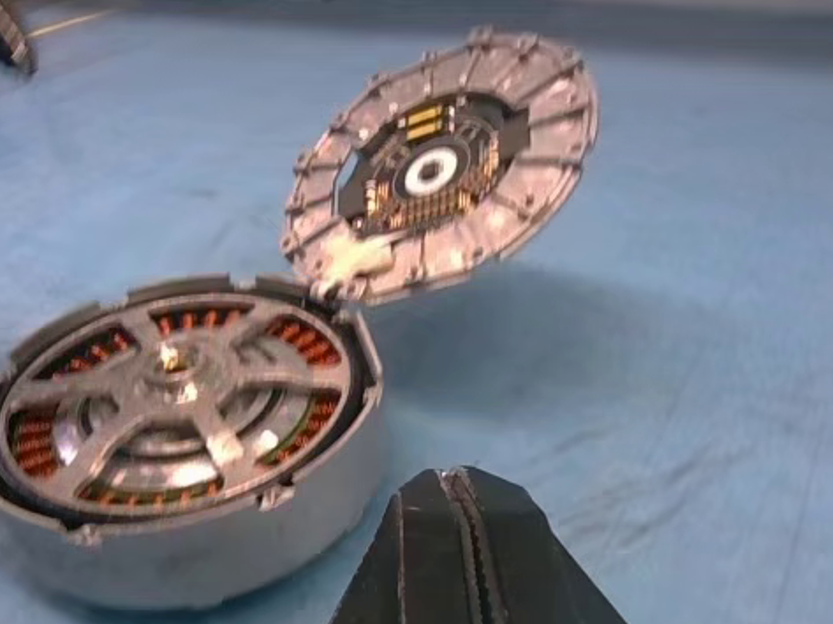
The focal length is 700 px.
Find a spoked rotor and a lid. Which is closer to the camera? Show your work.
Spoked rotor: pixel (173, 404), depth ≈ 16.2 cm
Lid: pixel (439, 164), depth ≈ 19.6 cm
Compare the depths: 16.2 < 19.6
Closer to the camera: spoked rotor
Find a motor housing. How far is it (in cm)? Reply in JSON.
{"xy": [217, 545], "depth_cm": 14.0}
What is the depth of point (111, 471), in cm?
15.1
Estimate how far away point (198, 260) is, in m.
0.278
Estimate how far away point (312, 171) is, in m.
0.219
